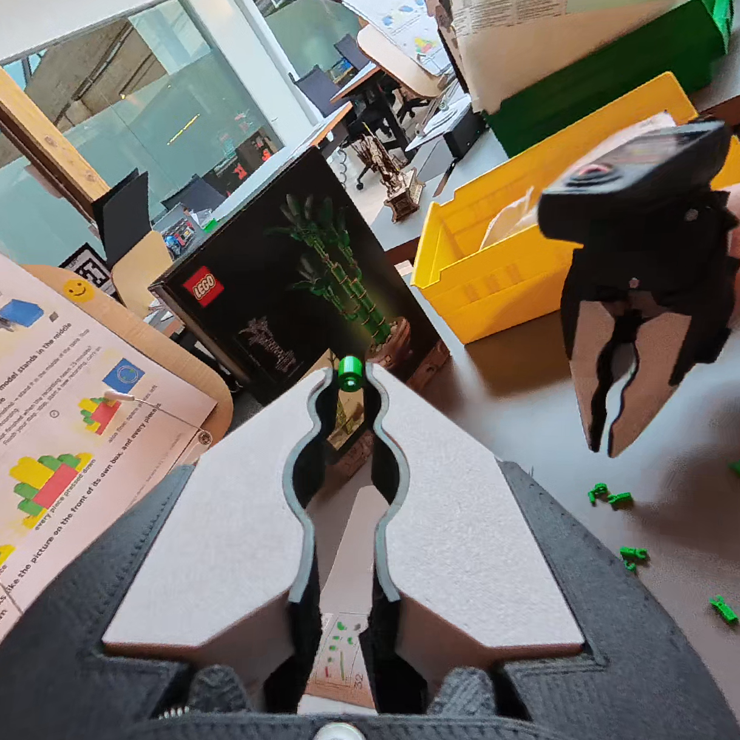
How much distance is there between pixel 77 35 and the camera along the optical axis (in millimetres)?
4518

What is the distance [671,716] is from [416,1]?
156.9cm

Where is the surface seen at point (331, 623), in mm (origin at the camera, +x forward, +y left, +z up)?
(369, 32, -203)

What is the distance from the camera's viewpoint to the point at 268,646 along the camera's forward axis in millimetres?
66

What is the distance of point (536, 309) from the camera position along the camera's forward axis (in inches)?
20.72

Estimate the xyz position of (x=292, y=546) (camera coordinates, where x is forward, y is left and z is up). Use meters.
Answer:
(0.075, 0.013, -0.029)

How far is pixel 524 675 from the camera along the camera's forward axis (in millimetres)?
58

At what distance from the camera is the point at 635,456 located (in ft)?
1.15

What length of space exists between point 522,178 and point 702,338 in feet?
1.36

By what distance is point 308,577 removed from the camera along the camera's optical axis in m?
0.07

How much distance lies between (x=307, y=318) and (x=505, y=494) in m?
0.39

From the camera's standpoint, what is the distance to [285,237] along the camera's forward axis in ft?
1.47

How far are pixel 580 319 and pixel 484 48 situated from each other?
0.56 m

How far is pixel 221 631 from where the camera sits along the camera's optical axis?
62mm

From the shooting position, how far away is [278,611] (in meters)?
0.07

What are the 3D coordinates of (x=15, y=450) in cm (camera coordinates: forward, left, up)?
(36.7, 27.7, -6.4)
